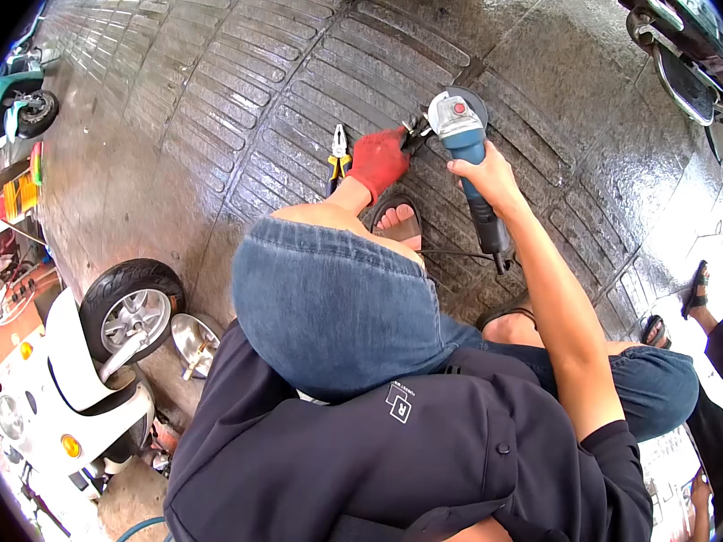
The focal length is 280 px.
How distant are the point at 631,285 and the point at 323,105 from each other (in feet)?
2.94

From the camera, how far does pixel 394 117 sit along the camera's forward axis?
0.47 meters

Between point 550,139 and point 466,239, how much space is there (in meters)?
0.29

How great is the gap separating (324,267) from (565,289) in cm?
30.2

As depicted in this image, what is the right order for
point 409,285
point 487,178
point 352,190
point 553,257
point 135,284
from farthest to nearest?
1. point 135,284
2. point 352,190
3. point 487,178
4. point 553,257
5. point 409,285

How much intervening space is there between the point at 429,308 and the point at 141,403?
1056mm

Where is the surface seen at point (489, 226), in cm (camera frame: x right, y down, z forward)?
(20.4, -7.1, 40.8)

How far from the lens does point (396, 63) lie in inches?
16.83

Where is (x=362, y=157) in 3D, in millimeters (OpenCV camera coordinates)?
(0, -182, 423)

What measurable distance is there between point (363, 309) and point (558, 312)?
275 mm

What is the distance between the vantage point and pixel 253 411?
0.18 metres

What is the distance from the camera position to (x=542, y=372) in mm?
323

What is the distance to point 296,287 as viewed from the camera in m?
0.14

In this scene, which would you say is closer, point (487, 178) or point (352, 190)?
point (487, 178)

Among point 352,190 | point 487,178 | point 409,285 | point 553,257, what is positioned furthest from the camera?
point 352,190

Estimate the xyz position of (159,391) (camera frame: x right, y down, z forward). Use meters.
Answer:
(-1.038, 0.607, 1.033)

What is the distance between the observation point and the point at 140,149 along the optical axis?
592 mm

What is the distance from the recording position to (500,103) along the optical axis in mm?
419

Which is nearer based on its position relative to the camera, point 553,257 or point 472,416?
point 472,416

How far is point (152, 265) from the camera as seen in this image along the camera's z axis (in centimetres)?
58.2

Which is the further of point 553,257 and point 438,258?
point 438,258

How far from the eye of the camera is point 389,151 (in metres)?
0.41

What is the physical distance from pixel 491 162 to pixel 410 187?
19.6 cm
